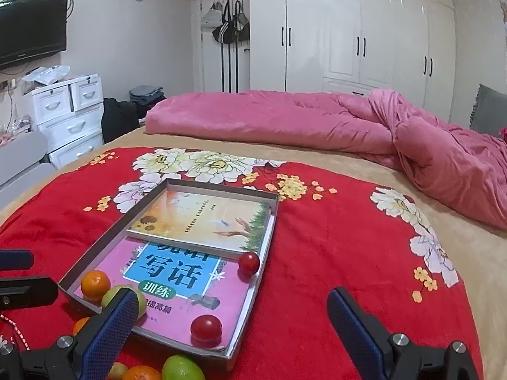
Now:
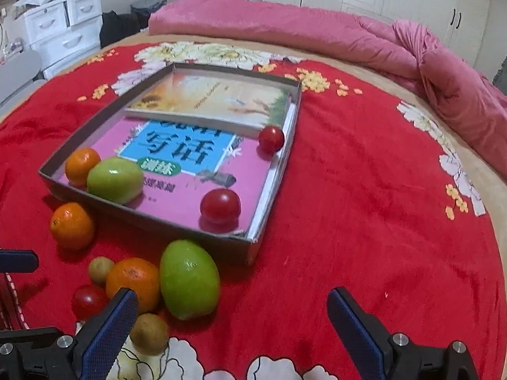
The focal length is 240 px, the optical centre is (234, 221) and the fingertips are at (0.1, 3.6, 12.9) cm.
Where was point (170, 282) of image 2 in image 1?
out of view
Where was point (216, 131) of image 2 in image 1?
[204, 255]
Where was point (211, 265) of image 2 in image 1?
[199, 373]
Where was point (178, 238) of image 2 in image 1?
[174, 354]
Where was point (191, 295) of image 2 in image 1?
out of view
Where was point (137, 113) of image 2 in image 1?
[137, 234]
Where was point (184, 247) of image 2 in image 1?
[179, 361]
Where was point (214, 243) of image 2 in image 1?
[201, 358]
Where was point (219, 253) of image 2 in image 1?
[205, 364]
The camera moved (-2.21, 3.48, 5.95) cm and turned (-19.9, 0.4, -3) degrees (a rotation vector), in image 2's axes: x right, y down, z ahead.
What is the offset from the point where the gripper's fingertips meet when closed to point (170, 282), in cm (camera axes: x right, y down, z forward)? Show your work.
Same point in image 1: out of view, so can't triangulate
Depth by eye ≈ 14.0 cm
Right of the camera ≈ -3.9 cm
Down from the camera ≈ 3.7 cm
Offset = (right, down, depth) - fingertips = (-3.9, 3.7, 14.0) - (0.1, 3.6, 12.9) = (-4.0, 0.1, 1.1) cm
Would the fingertips close on that exact spot? maybe
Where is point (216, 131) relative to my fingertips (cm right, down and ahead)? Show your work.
Same point in image 1: (204, 255)
Lens distortion: too large to triangulate
Depth by eye ≈ 26.2 cm
Right of the camera ≈ -2.1 cm
Down from the camera ≈ -10.3 cm
Offset = (right, down, depth) - fingertips = (-2.1, -10.3, 26.2) - (0.1, 3.6, 12.9) = (-2.2, -13.9, 13.3) cm
Would the fingertips close on that exact spot? no
